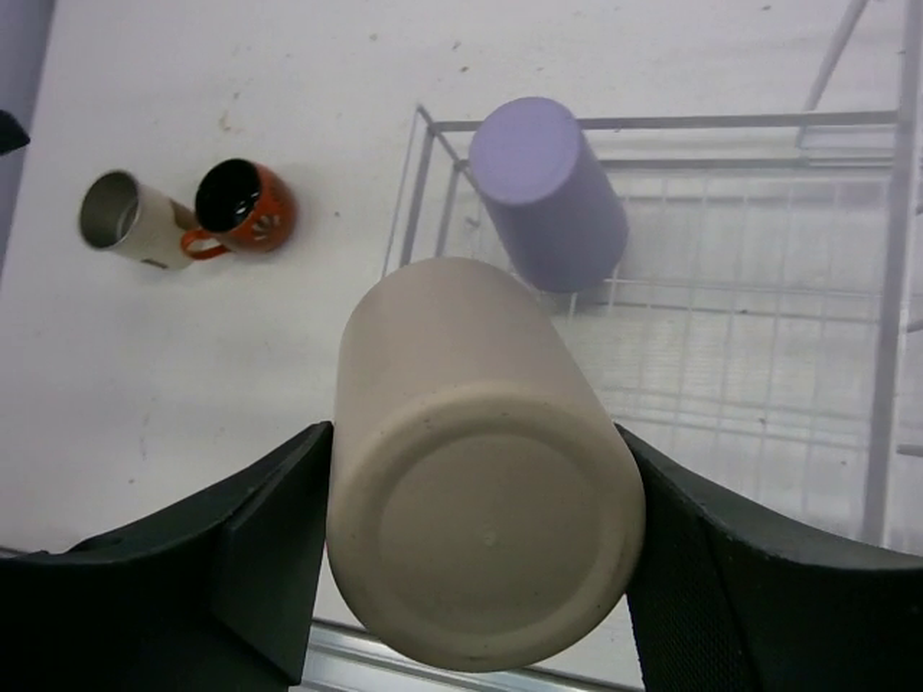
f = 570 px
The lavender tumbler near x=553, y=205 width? Roughly 66 mm.
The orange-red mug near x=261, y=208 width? Roughly 88 mm.
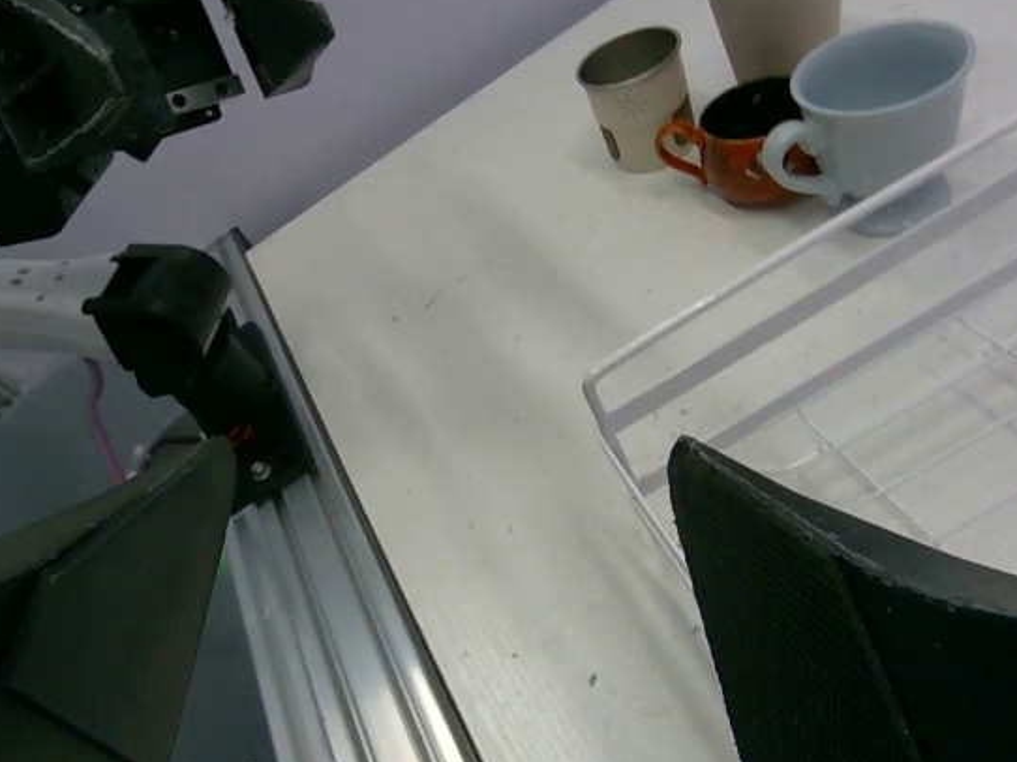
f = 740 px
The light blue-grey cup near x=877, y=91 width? Roughly 87 mm.
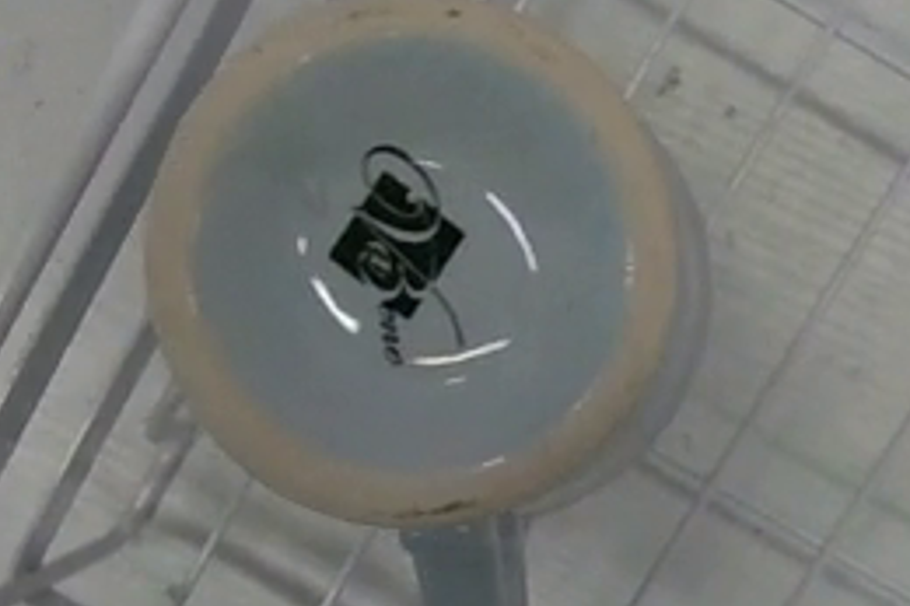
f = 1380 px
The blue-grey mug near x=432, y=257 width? Roughly 69 mm.
